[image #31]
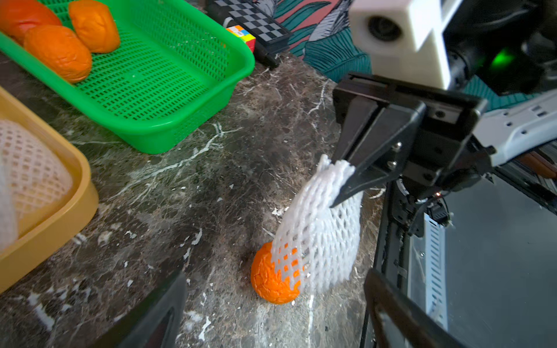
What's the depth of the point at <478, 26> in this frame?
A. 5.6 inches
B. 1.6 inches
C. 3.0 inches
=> A. 5.6 inches
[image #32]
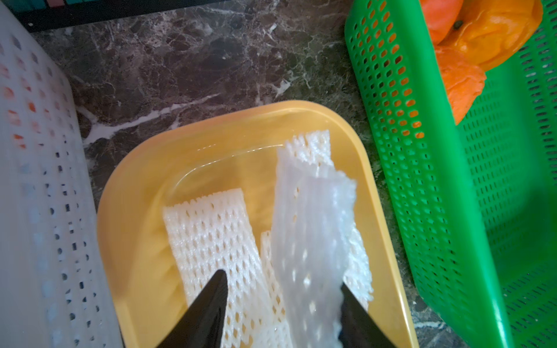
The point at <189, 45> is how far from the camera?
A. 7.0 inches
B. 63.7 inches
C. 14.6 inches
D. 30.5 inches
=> A. 7.0 inches
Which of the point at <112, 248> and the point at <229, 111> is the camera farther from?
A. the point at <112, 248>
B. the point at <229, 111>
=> B. the point at <229, 111>
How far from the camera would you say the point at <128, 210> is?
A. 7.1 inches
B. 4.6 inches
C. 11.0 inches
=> B. 4.6 inches
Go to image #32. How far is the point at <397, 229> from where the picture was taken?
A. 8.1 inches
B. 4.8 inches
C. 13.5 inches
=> A. 8.1 inches
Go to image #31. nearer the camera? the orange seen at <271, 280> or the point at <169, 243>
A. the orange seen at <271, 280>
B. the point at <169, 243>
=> A. the orange seen at <271, 280>
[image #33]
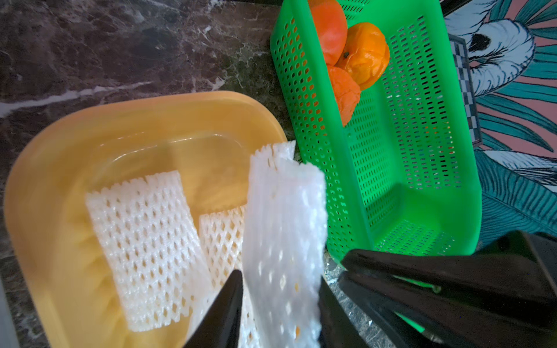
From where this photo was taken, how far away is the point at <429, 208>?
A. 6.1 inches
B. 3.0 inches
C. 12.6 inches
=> C. 12.6 inches
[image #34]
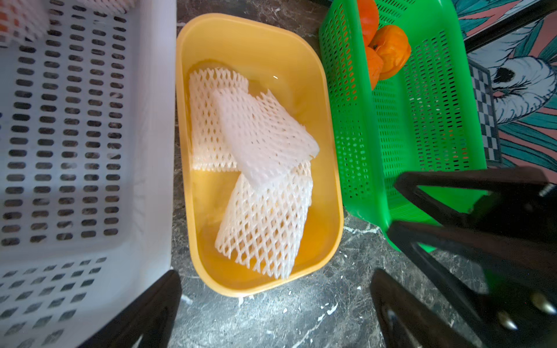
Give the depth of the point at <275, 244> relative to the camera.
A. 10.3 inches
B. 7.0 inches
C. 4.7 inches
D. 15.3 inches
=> B. 7.0 inches
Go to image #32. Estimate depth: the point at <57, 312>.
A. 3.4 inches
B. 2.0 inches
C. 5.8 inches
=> A. 3.4 inches
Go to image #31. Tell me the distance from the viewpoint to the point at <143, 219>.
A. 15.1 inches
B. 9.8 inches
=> B. 9.8 inches
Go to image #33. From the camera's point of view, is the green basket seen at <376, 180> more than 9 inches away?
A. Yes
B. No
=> A. Yes
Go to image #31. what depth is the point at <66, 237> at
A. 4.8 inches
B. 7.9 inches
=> B. 7.9 inches
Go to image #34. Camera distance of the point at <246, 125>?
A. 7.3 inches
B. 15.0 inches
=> A. 7.3 inches
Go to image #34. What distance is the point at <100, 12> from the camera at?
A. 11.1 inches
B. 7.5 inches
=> B. 7.5 inches
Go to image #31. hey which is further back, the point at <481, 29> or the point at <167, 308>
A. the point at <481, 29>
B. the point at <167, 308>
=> A. the point at <481, 29>
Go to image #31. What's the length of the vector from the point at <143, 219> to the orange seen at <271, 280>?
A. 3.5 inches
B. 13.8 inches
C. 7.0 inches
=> C. 7.0 inches
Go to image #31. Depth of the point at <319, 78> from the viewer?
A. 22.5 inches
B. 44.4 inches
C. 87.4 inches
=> A. 22.5 inches
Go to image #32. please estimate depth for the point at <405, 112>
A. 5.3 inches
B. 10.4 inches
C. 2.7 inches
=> A. 5.3 inches
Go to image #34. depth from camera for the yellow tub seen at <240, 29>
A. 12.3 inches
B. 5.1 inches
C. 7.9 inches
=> C. 7.9 inches
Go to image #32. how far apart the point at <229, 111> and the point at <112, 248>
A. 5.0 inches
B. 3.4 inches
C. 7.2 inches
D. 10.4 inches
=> A. 5.0 inches
